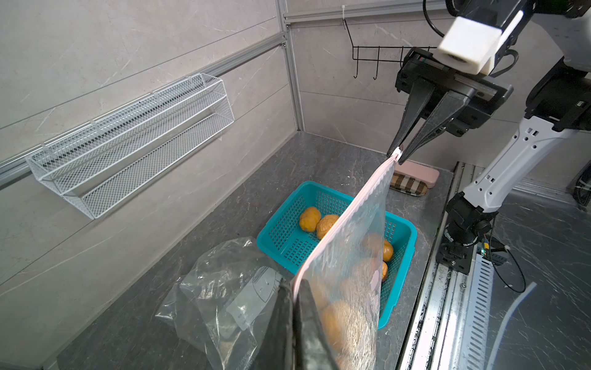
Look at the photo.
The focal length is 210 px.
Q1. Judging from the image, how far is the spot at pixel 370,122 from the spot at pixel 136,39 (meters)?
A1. Measured in 3D, the distance from the spot at pixel 370,122 to the spot at pixel 136,39 is 0.826 m.

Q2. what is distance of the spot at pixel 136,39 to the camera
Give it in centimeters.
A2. Seen from the camera, the spot at pixel 136,39 lies at a depth of 50.9 cm.

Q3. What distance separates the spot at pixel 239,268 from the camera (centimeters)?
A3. The estimated depth of the spot at pixel 239,268 from the camera is 58.6 cm.

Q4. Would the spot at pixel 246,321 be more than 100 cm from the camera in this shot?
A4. Nope.

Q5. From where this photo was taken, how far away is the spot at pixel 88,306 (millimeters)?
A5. The z-distance from the camera to the spot at pixel 88,306 is 602 mm.

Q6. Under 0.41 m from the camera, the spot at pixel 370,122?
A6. Nope.

